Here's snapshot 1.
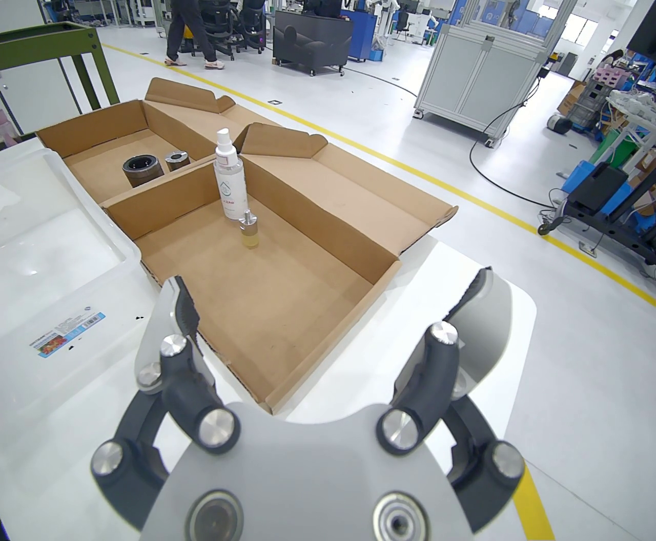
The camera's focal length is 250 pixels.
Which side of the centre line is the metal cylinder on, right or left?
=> left
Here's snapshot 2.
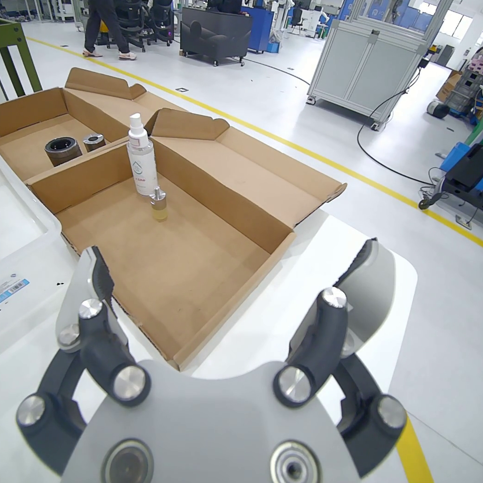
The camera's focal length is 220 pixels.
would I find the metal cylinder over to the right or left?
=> left
